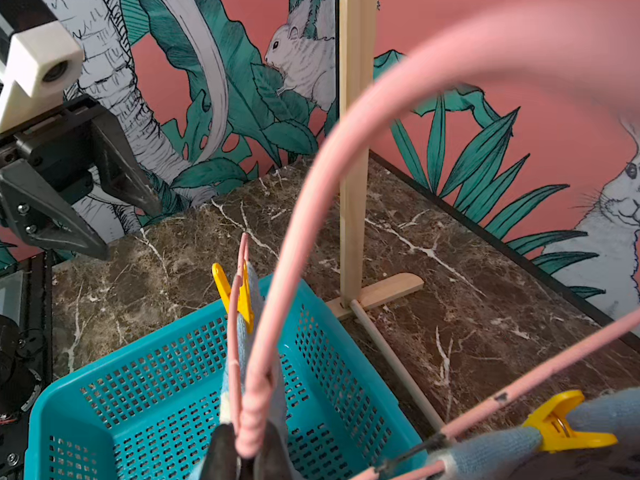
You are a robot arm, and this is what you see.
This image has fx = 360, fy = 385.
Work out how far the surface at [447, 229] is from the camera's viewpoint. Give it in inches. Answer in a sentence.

The distance between the lens and the surface at [447, 229] is 26.2 in.

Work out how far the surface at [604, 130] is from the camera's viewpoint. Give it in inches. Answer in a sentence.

The distance between the lens and the surface at [604, 130] is 19.5 in.

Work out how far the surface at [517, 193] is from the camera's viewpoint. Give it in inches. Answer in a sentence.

The distance between the lens and the surface at [517, 193] is 24.3 in.

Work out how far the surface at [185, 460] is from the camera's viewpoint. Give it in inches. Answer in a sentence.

The distance between the lens and the surface at [185, 460] is 16.7 in.

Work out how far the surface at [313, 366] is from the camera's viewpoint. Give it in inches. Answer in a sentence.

The distance between the lens and the surface at [313, 366] is 18.7 in.

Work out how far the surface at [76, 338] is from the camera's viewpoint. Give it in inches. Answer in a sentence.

The distance between the lens and the surface at [76, 338] is 20.8 in.

